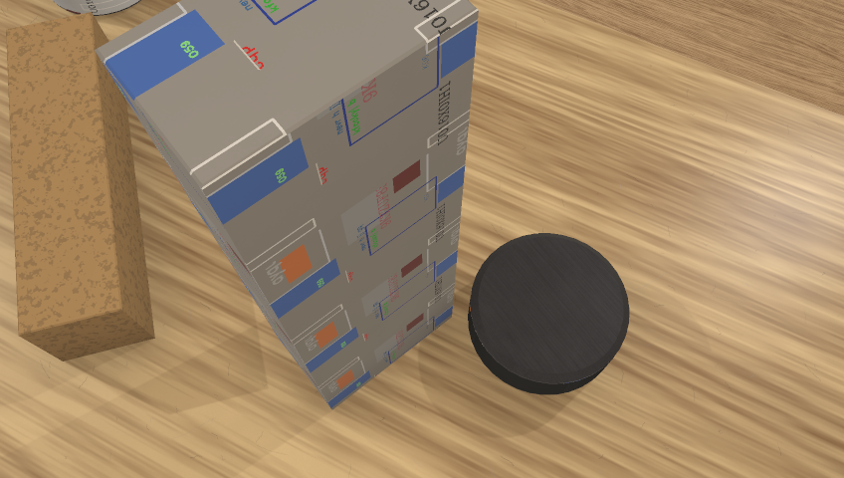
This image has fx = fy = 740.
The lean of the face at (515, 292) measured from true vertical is 90°.
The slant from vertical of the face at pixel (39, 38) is 90°.
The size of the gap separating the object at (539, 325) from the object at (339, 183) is 1 centimetre.
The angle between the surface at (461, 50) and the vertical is 0°.
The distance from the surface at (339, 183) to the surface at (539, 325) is 20 centimetres.
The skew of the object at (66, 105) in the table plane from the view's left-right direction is 75°.
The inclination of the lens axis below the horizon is 65°.
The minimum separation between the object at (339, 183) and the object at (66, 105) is 7 centimetres.
